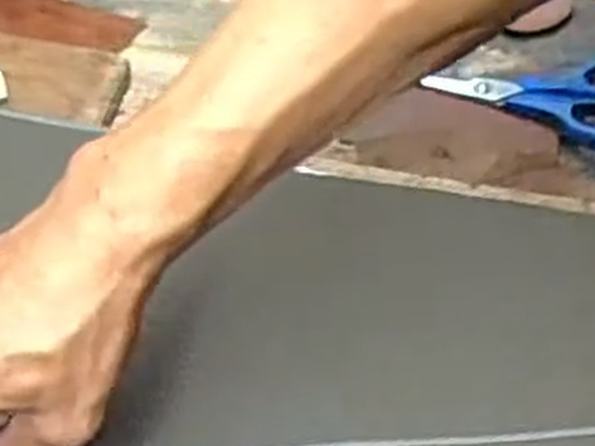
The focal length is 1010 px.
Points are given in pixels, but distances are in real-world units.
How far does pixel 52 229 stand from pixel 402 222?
198mm

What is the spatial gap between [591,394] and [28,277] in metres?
0.280

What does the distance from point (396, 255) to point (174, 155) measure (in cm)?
18.5

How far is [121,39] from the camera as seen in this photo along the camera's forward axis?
0.617 meters

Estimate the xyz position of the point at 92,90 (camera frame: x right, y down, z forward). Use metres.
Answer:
(-0.117, -0.076, 0.576)

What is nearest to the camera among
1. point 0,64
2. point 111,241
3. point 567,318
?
point 111,241

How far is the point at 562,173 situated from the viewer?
0.536 m

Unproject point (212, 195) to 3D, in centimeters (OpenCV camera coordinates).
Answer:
(-2.9, -0.9, 35.0)

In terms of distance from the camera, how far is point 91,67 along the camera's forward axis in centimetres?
58.9

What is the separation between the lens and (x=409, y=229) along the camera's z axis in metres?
0.500

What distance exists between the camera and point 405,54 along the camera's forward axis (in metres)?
0.354

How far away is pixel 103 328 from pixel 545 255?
23.7 cm

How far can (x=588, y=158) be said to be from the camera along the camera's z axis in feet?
1.788

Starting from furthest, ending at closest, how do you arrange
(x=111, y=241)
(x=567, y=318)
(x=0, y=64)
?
(x=0, y=64) → (x=567, y=318) → (x=111, y=241)

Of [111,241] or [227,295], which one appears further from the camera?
[227,295]

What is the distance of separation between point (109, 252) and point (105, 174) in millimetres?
28

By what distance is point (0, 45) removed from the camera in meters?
0.591

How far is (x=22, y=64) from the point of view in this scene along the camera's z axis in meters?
0.582

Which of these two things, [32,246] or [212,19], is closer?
[32,246]

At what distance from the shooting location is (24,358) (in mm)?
345

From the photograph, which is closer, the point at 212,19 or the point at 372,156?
the point at 372,156

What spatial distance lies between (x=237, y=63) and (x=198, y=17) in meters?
0.295

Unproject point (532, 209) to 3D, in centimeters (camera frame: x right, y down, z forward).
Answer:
(11.5, -0.6, 49.0)
